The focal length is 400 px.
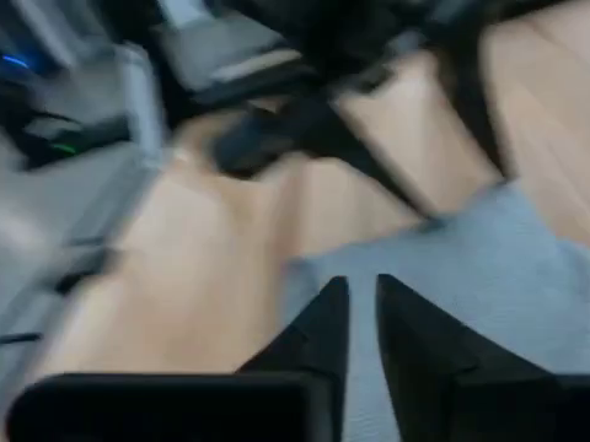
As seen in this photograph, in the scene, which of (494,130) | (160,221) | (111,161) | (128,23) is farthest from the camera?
(111,161)

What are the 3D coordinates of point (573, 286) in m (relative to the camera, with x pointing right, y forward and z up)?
(0.128, 0.174, -0.030)

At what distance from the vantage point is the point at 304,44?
18.5cm

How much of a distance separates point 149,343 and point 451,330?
22.6 cm

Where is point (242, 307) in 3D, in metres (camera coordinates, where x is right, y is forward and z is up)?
(-0.032, 0.246, -0.053)

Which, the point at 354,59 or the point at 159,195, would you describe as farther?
the point at 159,195

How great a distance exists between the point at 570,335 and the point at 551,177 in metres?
0.111

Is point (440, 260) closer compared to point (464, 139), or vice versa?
point (440, 260)

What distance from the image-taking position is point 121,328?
0.274 meters

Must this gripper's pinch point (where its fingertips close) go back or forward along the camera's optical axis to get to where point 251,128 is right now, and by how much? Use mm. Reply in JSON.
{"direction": "forward", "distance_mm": 81}

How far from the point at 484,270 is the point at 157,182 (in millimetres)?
352

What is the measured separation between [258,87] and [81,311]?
1.078 feet

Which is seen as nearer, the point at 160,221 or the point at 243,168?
the point at 243,168

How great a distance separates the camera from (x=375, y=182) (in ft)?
0.631

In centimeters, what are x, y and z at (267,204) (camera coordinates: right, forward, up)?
(-2.2, 32.7, 1.4)

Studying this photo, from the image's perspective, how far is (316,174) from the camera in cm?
33.2

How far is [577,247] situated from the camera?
0.617ft

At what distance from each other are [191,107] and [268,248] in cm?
32.5

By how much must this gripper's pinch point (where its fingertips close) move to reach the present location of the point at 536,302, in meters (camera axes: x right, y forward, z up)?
(0.094, 0.067, -0.019)

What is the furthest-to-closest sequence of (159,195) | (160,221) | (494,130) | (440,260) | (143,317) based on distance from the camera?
(159,195), (160,221), (143,317), (440,260), (494,130)

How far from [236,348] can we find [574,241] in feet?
0.614

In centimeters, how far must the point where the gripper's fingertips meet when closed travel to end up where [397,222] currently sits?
15.3

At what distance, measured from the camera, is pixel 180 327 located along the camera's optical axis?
25.4 cm

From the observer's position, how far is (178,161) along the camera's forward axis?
46.8 centimetres

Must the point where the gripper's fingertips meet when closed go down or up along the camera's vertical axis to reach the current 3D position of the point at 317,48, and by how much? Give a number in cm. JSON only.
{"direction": "up", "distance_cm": 9.9}

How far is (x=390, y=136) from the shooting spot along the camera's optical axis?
13.20 inches

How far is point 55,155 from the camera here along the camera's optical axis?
1.983ft
